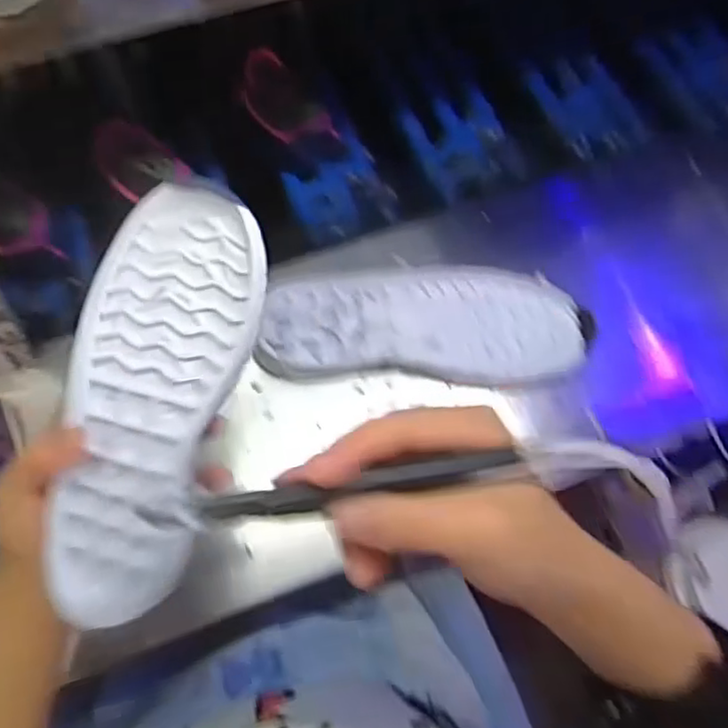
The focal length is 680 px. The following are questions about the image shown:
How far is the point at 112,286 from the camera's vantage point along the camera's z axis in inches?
12.63

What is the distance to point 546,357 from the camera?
0.58 meters

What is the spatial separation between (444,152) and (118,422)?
1.575ft

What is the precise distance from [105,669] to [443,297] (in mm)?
430

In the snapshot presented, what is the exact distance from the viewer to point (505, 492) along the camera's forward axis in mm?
293

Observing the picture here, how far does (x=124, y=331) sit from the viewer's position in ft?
1.05

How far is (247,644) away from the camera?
57.4 cm

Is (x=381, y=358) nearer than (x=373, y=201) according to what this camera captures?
Yes

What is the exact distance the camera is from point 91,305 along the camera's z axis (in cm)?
32.1

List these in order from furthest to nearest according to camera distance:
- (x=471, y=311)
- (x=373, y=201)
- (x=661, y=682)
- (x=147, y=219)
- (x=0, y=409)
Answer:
(x=373, y=201), (x=471, y=311), (x=0, y=409), (x=661, y=682), (x=147, y=219)

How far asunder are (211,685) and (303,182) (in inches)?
17.32

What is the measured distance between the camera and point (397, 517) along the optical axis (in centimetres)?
27.7

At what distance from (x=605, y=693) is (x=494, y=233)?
0.40m

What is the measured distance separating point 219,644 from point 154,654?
0.06 metres

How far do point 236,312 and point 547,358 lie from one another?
33.6cm

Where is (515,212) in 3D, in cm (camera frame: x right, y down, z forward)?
(13.7, -14.7, 66.8)

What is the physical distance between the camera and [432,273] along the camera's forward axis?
0.60 meters

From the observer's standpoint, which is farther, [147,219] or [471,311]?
[471,311]

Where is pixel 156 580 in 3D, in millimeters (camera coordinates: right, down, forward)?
(-106, 106, 338)

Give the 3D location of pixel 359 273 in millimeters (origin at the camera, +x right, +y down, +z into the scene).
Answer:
(-9, -79, 582)

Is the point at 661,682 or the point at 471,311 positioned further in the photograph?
the point at 471,311

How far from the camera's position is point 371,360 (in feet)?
1.80

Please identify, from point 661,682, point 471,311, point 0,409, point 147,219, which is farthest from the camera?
point 471,311
